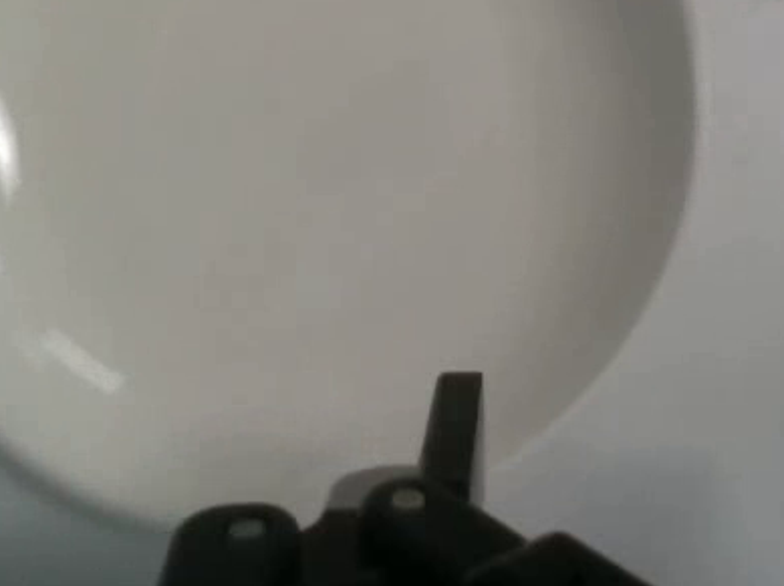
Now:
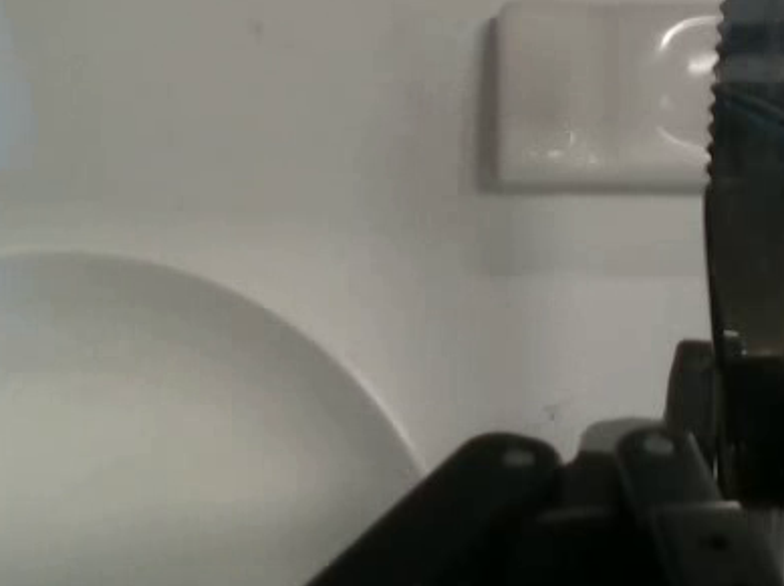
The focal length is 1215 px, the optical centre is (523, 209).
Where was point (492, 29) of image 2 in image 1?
out of view
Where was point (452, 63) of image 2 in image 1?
out of view
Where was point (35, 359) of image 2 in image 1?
out of view
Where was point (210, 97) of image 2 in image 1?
out of view
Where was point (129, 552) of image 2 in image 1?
[364, 38]
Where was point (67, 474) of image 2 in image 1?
out of view
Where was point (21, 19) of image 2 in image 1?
out of view
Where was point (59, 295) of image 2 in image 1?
out of view
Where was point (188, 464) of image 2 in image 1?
out of view
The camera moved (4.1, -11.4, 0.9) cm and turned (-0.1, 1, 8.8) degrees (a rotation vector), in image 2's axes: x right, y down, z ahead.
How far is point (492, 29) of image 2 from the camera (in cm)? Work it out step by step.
In image 1: out of view, so can't triangulate
Depth ≈ 30.3 cm
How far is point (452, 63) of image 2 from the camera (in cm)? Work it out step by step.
In image 1: out of view, so can't triangulate
Depth ≈ 30.1 cm
